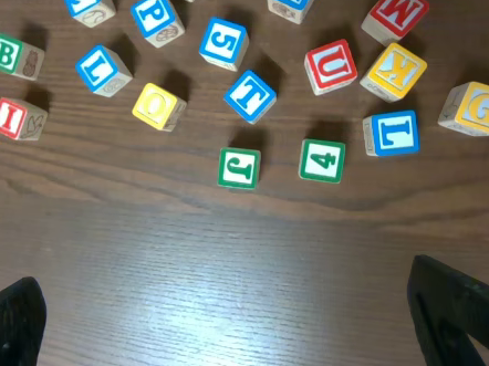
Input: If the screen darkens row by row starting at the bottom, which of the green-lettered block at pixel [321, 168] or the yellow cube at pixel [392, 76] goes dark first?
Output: The green-lettered block
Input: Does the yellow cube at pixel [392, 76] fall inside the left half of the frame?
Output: No
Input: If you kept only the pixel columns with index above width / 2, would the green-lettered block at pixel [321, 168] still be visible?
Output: Yes
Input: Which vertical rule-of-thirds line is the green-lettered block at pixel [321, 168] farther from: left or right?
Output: Left
